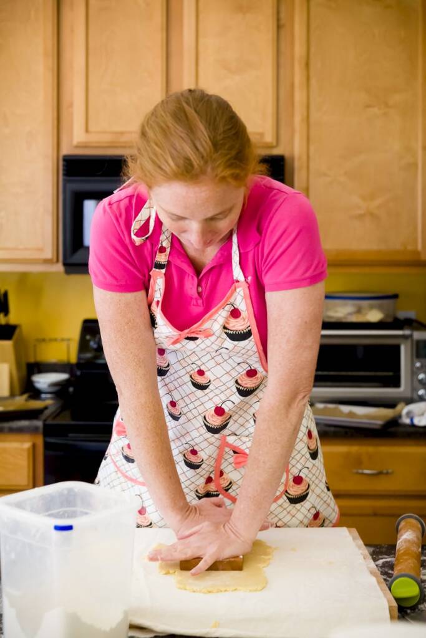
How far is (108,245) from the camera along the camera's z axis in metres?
1.29

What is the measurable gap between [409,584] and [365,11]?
212 cm

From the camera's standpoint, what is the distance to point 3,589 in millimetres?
918

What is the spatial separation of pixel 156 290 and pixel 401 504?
4.85 ft

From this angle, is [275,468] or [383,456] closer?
[275,468]

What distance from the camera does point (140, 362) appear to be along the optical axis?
129 cm

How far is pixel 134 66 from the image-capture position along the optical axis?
2.64 m

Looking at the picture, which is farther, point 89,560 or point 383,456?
point 383,456

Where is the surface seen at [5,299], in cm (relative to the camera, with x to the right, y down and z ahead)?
(-79, -7, 292)

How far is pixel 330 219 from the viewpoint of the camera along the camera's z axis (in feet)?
8.76

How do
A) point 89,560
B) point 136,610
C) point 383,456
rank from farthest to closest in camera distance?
point 383,456 > point 136,610 > point 89,560

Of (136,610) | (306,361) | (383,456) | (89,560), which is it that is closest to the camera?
(89,560)

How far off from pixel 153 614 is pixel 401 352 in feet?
5.91

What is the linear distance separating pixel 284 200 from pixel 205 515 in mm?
544

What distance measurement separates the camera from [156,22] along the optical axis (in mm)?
2633

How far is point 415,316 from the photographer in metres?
3.07

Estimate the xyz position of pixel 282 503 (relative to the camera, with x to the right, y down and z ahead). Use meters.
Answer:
(0.13, 0.34, 1.43)

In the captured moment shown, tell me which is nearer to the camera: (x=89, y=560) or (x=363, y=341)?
(x=89, y=560)

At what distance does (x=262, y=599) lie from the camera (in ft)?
3.50

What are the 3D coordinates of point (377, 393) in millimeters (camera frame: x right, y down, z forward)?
(567, 258, 2666)

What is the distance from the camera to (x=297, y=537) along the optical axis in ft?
4.24

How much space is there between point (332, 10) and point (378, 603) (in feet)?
7.02

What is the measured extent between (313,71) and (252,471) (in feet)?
5.83
